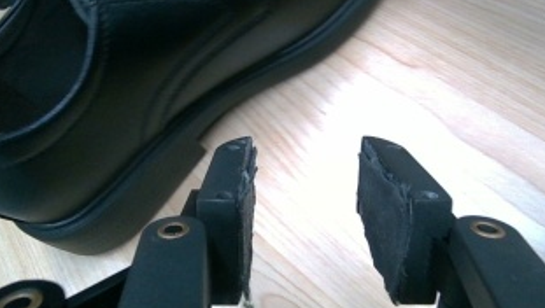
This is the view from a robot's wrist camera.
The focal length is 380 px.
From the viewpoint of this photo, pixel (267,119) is 8.1 inches away.
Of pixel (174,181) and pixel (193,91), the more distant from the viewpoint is pixel (174,181).
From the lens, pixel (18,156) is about 5.2 inches away.
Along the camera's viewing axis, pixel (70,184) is 6.1 inches out.
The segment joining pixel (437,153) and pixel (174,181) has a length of 5.1 inches.
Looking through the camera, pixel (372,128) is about 7.2 inches away.
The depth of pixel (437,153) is 6.6 inches.
